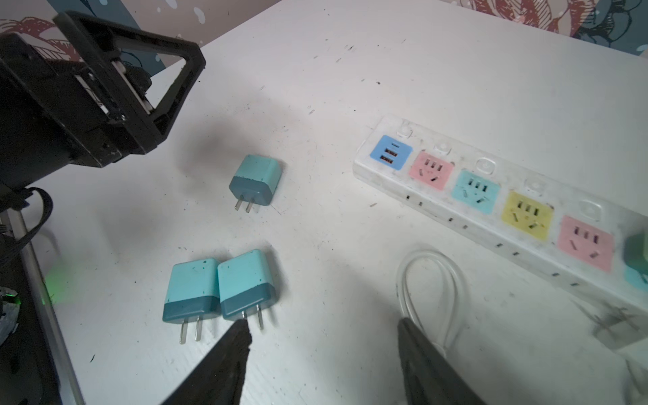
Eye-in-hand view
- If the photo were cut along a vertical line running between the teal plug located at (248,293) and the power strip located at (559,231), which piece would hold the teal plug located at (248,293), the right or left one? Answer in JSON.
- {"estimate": "left"}
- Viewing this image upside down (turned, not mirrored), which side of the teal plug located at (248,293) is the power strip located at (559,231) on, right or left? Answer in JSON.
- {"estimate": "left"}
